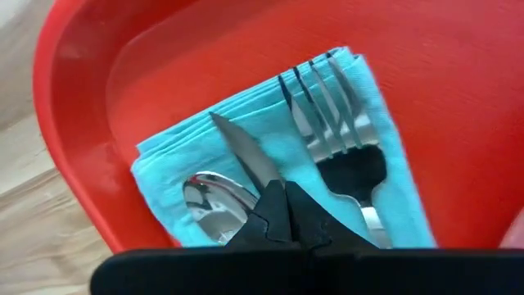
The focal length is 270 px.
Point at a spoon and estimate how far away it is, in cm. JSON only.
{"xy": [221, 201], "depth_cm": 13.0}
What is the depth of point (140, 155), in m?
0.14
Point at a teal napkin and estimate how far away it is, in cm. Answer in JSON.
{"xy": [186, 151], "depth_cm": 12.6}
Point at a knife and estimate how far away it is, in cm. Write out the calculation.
Location: (259, 166)
Edges: (235, 155), (255, 141)
Size in pixels = sqrt((255 - 235)^2 + (155 - 141)^2) = 24 px
Physical size: about 1.1 cm
Distance from the camera = focal length * physical size / size in pixels = 270 * 1.1 / 24 = 12.4 cm
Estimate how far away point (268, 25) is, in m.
0.11
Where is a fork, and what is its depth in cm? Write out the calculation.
Location: (336, 127)
Edges: (318, 168), (378, 140)
Size in pixels = sqrt((378 - 318)^2 + (168 - 140)^2) = 66 px
Physical size: about 2.8 cm
Distance from the camera = focal length * physical size / size in pixels = 270 * 2.8 / 66 = 11.5 cm
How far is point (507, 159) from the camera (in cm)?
11.0
